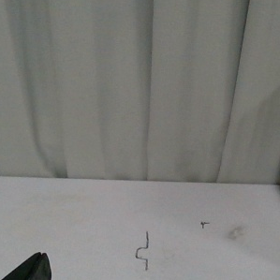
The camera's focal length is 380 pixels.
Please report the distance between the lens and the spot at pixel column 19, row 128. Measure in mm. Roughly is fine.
577 millimeters
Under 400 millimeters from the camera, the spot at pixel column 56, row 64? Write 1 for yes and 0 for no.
0
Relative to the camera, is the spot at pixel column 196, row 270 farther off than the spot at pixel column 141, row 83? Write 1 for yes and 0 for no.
0
